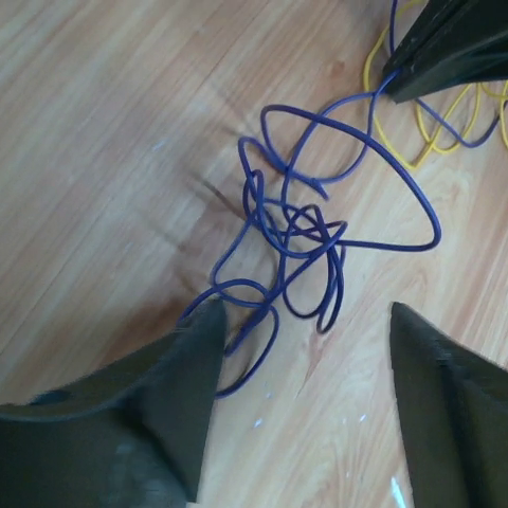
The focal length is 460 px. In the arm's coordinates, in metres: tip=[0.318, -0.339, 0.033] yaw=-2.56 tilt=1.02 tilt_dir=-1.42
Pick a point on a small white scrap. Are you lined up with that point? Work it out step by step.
Small white scrap: pixel (394, 484)
Going straight down, the gripper lands at: (269, 304)
Offset right in the picture ≈ 0.073 m
Offset up in the picture ≈ -0.090 m
Picture right, in the arm's axes = (cos(yaw), sin(yaw)) = (cos(-2.56), sin(-2.56)) = (-0.836, -0.549)
Picture up, in the arm's axes = (-sin(yaw), cos(yaw)) = (0.549, -0.836)
Move = offset right * picture right + offset up * picture up = 0.073 * (-0.836, -0.549) + (-0.090) * (0.549, -0.836) = (-0.110, 0.035) m
New position = tip + move = (0.318, -0.339) + (-0.110, 0.035) = (0.208, -0.304) m
Length of the move = sqrt((-0.110)^2 + 0.035^2) = 0.115 m
Lined up (within 0.02 m)? 0.115 >= 0.02, so no
